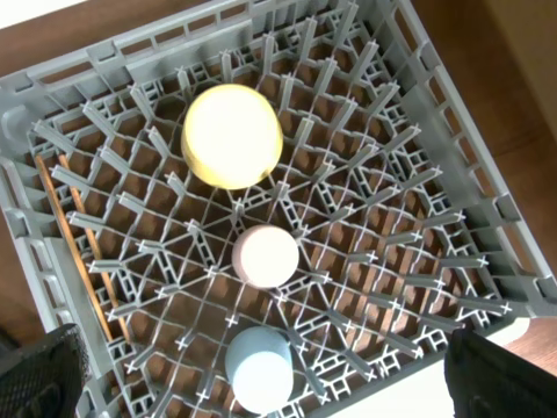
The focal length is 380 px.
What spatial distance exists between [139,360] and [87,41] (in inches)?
16.78

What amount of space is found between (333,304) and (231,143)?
231mm

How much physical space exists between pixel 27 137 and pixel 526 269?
61.6 centimetres

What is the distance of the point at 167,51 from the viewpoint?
1.472ft

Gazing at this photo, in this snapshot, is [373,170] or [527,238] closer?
[527,238]

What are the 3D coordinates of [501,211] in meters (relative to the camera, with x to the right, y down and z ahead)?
(0.251, 0.003, 0.431)

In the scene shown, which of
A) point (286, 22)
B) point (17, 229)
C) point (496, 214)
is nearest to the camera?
point (17, 229)

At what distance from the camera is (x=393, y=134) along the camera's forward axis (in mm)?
504

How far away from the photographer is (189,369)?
44.1 cm

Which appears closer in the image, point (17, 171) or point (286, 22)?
point (17, 171)

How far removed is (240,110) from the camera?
405 millimetres

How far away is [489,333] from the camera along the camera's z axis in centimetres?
47.5

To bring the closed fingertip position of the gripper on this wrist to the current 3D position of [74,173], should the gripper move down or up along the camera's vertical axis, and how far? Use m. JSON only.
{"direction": "up", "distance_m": 0.076}

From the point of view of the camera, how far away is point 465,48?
1.812ft

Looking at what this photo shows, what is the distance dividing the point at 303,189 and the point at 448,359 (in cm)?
39.4

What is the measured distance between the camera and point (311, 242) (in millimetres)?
471

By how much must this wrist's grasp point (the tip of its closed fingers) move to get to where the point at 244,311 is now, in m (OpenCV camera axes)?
(-0.038, 0.091, 0.363)

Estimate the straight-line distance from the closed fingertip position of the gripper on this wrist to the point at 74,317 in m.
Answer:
0.375

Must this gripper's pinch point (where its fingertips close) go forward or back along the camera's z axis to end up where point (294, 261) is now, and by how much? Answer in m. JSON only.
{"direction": "forward", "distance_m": 0.279}

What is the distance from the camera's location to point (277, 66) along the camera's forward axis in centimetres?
51.2

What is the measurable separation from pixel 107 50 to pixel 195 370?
14.94 inches

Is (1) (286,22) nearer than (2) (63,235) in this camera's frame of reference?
No

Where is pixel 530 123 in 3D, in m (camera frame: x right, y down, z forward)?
(0.357, -0.121, 0.543)

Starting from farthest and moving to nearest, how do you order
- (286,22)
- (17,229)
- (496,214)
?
(286,22) > (496,214) > (17,229)

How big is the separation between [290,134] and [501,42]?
1.143ft

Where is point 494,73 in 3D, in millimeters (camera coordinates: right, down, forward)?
(311, -195, 550)

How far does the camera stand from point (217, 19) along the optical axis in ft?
1.434
